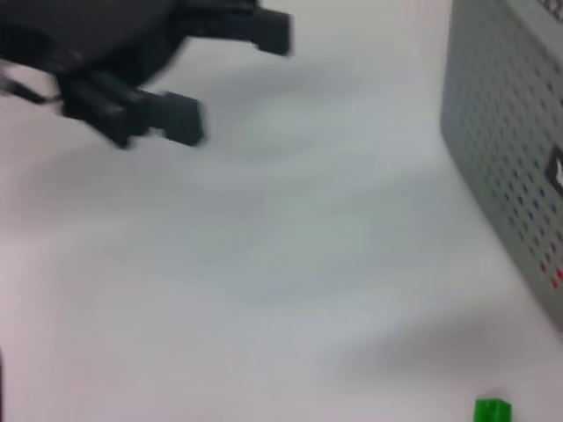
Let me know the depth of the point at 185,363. Approximately 318 mm
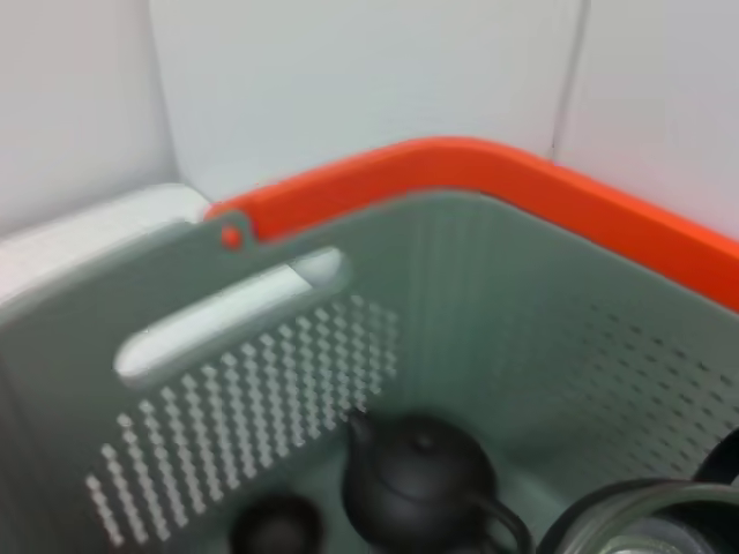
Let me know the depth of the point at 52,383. Approximately 252 mm
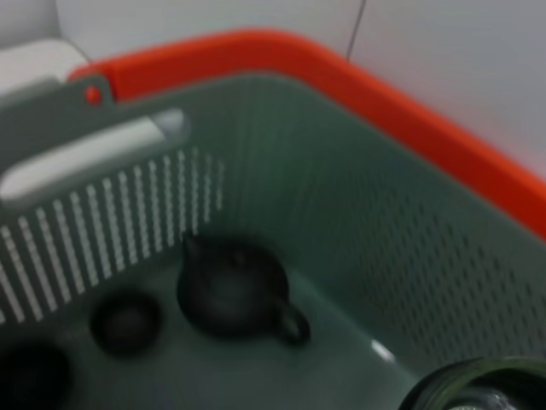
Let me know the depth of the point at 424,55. Approximately 282 mm
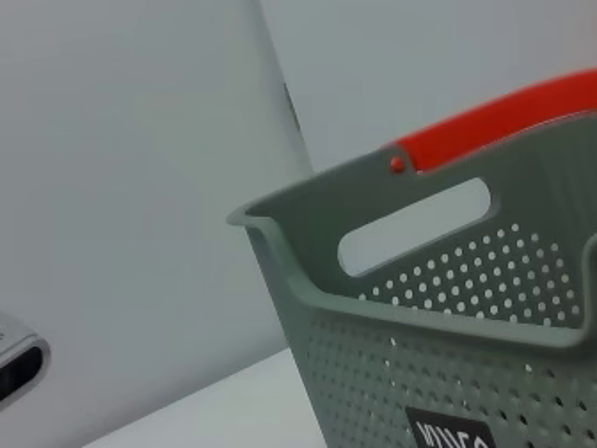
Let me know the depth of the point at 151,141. Approximately 949 mm
